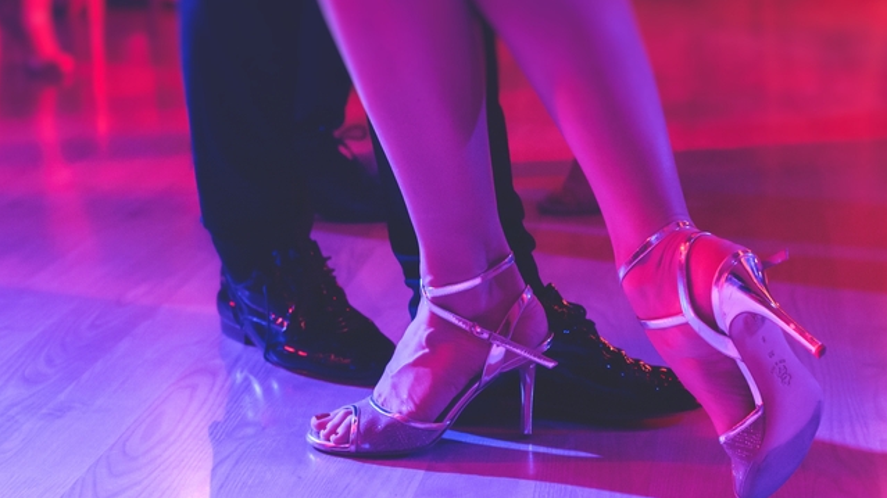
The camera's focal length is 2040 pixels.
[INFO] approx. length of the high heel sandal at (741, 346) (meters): 0.2
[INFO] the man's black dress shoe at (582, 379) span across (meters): 0.1
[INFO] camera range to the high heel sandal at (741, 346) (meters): 1.7
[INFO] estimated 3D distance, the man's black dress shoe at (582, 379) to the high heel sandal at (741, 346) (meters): 0.3
